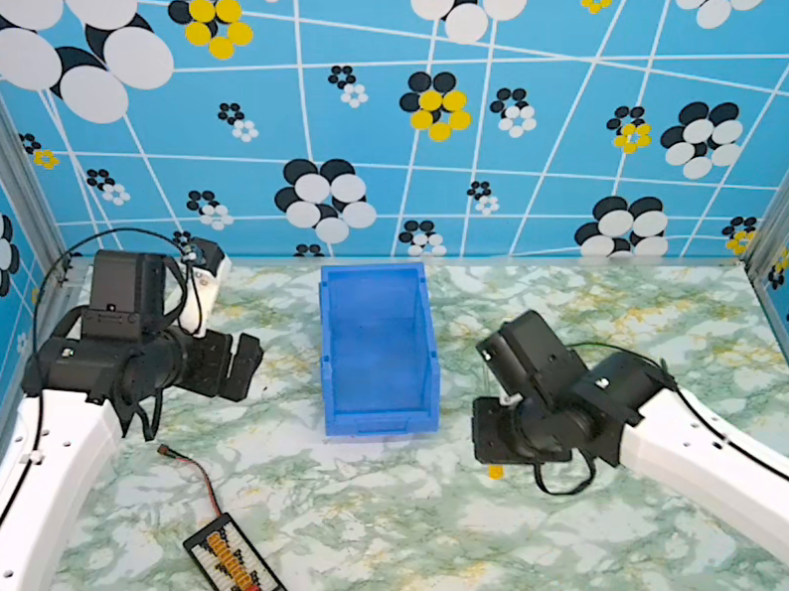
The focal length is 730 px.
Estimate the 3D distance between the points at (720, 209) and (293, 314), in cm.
70.9
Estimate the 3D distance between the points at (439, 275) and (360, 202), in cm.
17.8
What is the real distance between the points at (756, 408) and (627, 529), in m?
0.287
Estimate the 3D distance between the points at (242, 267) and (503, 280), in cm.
43.3
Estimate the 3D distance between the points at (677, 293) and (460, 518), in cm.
54.7
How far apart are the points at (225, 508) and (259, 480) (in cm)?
5.8
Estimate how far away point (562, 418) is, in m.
0.584
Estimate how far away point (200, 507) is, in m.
0.952
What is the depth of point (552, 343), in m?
0.640
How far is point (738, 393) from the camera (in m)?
1.054
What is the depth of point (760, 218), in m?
1.189
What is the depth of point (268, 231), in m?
1.222
